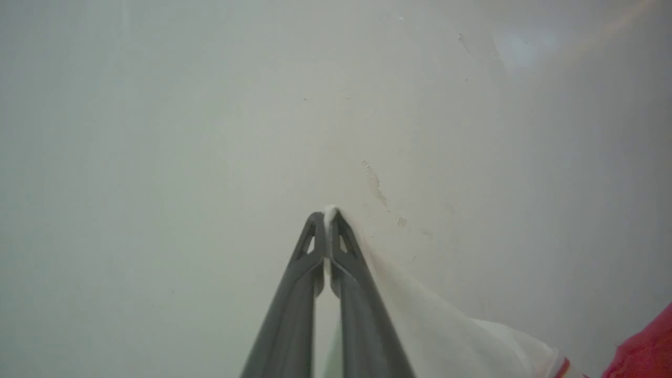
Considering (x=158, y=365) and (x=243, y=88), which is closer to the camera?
(x=158, y=365)

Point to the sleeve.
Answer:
(436,325)

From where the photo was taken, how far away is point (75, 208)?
35.0 cm

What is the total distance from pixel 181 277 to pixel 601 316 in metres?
0.687

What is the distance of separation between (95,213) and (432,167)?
531 millimetres

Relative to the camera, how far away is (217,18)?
0.435 meters

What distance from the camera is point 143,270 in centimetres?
34.9

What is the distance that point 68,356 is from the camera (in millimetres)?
314

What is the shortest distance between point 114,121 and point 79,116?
0.174 feet

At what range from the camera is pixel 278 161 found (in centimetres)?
41.2

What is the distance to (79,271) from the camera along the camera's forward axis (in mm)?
336

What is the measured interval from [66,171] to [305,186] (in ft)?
1.140

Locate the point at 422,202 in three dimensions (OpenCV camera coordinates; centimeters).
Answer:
(15.0, 3.4, 43.8)

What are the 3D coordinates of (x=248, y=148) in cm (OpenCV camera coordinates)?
(-13.6, -5.3, 40.7)

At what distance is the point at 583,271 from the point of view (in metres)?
0.443

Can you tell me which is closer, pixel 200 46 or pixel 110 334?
pixel 110 334

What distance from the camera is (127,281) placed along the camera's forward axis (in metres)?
0.343
